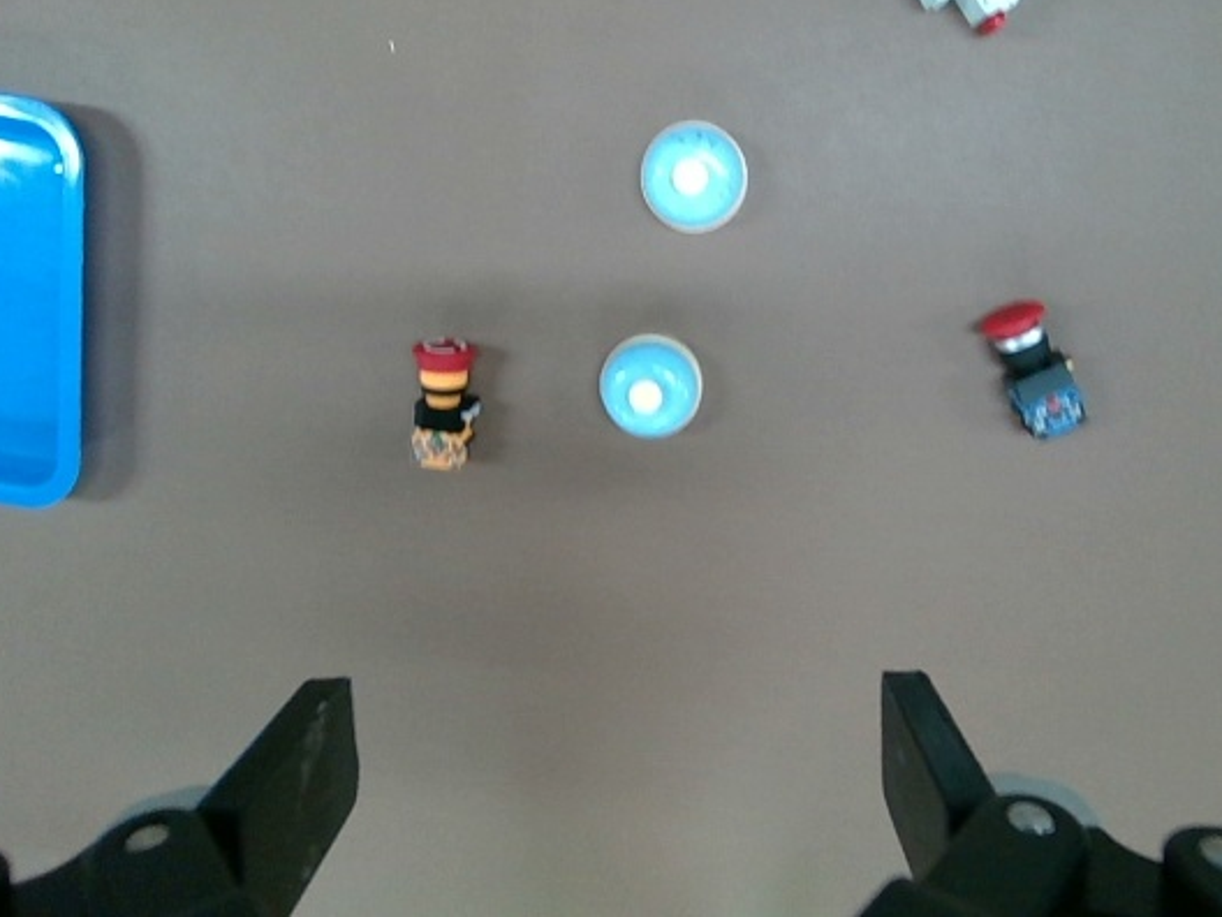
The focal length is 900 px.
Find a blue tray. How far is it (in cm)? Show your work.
Location: (5, 153)
Opposite edges: (6, 96), (6, 501)
Apparent size = 501 − 96 = 405 px
Real size ≈ 26.2 cm
Depth = focal length × real size ÷ apparent size = 900 × 26.2 ÷ 405 = 58.2 cm
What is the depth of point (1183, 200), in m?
0.524
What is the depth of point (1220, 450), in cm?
54.9
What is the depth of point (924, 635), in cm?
58.7
